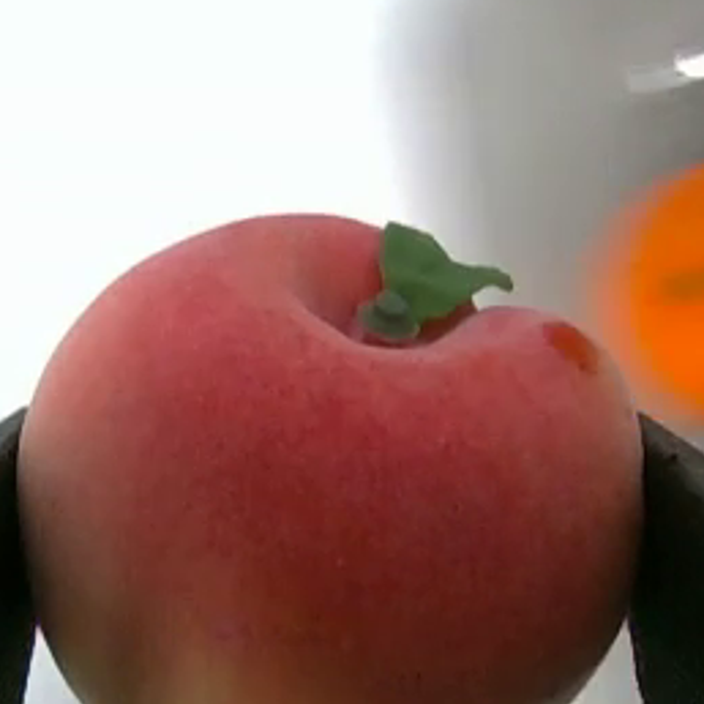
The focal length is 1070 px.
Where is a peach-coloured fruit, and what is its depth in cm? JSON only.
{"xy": [331, 508], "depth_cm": 9.5}
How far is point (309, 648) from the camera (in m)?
0.094
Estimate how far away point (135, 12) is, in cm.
48.3
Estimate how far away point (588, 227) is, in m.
0.363
